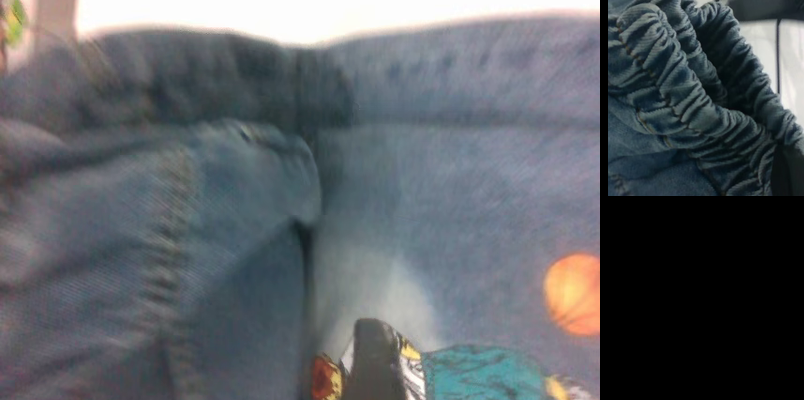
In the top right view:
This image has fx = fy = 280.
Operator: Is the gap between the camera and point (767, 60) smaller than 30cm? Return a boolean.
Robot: false
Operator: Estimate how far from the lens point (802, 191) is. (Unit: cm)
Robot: about 9.1cm
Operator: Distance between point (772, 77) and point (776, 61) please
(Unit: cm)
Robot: about 2.9cm
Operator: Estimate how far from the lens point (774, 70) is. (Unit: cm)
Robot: about 47.7cm
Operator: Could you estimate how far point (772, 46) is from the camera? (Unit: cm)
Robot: about 47.9cm
